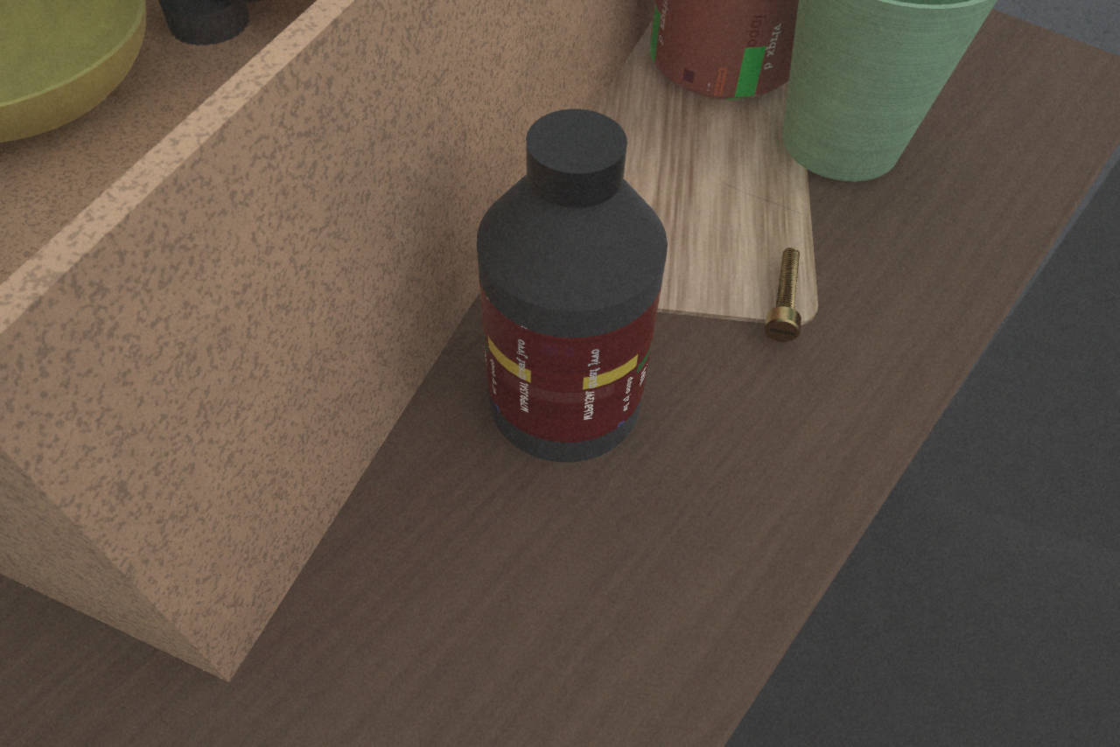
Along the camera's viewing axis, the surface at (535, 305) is 26 cm out.
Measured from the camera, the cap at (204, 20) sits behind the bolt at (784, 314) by 12 cm.
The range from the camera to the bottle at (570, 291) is 26 cm.
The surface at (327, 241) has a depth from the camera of 25 cm.
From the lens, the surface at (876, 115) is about 40 cm away.
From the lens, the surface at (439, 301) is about 35 cm away.
